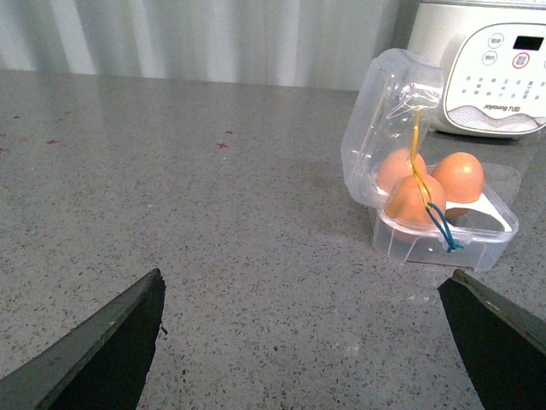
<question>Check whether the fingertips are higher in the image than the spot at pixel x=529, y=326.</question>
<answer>Yes.</answer>
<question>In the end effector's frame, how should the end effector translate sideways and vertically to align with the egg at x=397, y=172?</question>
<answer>You'd move 86 mm to the right and 35 mm down.</answer>
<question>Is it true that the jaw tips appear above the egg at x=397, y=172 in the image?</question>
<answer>No.</answer>
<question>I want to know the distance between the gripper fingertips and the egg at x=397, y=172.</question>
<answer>The gap is 185 mm.</answer>
